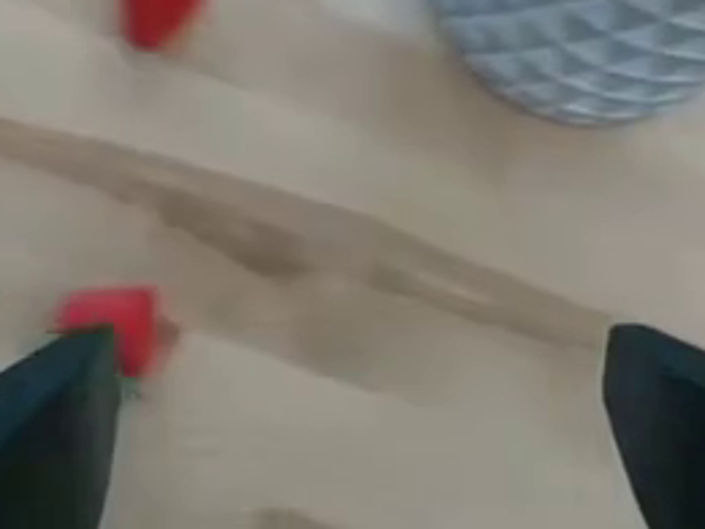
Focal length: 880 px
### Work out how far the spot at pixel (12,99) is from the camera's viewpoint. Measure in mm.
295mm.

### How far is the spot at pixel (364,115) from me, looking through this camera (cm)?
32.8cm.

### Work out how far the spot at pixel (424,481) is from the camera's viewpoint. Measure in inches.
12.0in.

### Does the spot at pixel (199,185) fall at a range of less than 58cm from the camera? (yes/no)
Yes.

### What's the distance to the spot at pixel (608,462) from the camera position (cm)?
32.3cm.

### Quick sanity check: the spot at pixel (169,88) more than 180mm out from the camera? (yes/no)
Yes.

